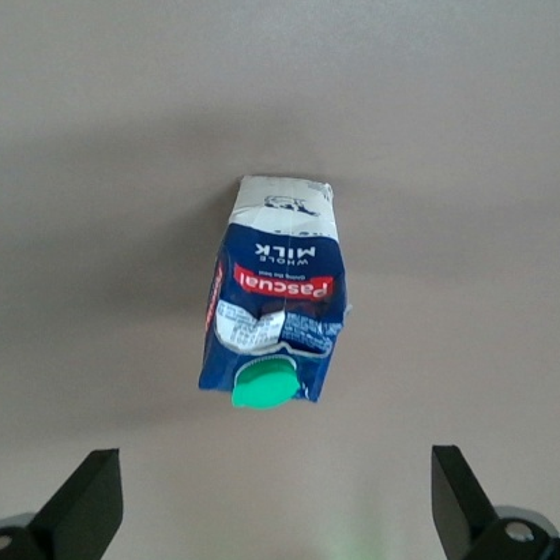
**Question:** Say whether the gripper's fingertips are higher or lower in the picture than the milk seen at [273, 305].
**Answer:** lower

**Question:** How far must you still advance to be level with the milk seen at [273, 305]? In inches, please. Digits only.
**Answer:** 4.1

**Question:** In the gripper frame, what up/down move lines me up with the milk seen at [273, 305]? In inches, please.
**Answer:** 1.1 up

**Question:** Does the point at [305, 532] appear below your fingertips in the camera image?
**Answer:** yes

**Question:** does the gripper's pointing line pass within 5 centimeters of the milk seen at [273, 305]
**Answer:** yes

